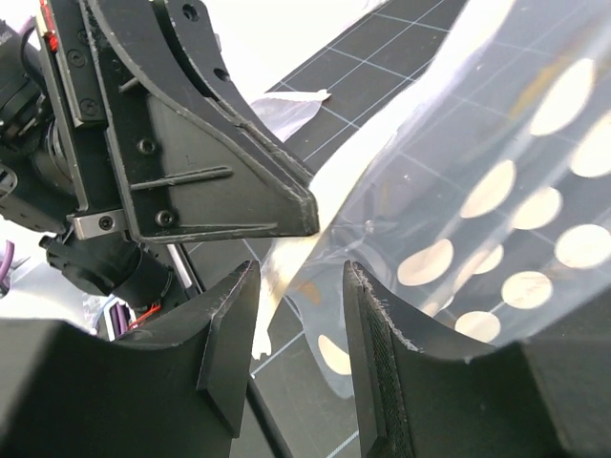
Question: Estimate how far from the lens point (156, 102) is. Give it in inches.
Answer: Maybe 5.5 inches.

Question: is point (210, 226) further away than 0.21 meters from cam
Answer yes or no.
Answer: No

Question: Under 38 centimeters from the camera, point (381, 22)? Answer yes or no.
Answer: No

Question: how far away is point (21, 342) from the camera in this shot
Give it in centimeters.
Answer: I'd estimate 3.5 centimeters.

